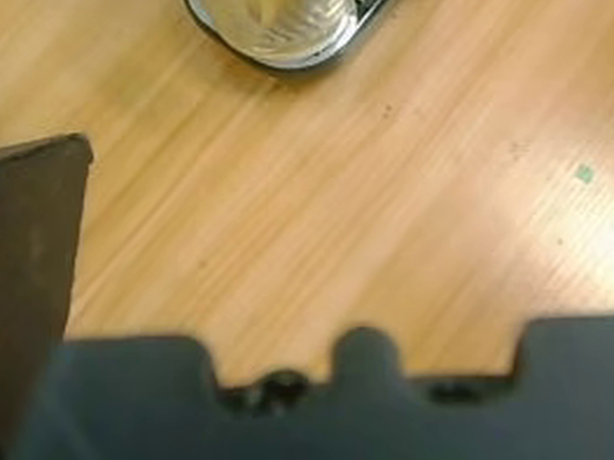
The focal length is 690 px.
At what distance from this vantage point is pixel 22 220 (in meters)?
0.100

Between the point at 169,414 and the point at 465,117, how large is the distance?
10.82 inches

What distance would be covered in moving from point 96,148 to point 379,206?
0.129 m

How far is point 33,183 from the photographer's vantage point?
104 millimetres

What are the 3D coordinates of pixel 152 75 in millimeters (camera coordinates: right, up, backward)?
(-70, 71, -321)

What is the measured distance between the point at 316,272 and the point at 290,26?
0.104 meters

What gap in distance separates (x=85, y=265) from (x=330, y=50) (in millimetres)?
140

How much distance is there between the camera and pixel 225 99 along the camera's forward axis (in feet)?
1.040

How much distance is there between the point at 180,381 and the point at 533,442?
2.7cm

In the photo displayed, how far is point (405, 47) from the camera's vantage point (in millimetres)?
316

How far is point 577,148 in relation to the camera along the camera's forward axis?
0.995 ft

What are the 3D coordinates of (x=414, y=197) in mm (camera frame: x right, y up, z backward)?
(48, 15, -304)

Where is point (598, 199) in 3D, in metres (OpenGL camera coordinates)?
(0.130, 0.013, -0.299)

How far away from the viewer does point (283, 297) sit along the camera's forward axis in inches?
11.83

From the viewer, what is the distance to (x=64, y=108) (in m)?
0.321

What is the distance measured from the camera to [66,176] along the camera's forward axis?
0.373ft

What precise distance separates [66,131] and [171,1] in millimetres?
78

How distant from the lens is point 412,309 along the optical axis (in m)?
0.296
